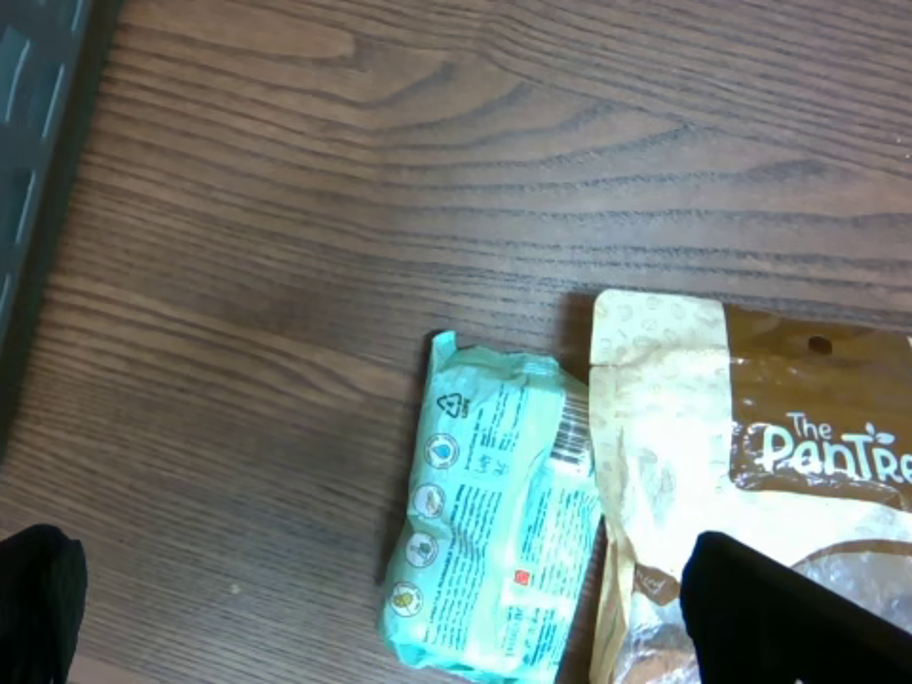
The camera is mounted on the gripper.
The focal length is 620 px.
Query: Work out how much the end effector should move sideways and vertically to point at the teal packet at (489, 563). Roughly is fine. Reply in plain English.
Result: Approximately 4 centimeters right and 10 centimeters down.
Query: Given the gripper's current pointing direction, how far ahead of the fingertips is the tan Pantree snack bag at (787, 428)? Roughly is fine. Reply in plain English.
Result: Looks like 9 centimeters.
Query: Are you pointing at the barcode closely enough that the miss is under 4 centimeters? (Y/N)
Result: N
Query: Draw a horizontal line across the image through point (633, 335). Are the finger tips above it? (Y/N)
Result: N.
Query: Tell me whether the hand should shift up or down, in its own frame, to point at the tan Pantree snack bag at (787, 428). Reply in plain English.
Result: Move down.
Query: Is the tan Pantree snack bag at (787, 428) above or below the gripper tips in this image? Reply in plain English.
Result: The tan Pantree snack bag at (787, 428) appears above the gripper tips in the image.
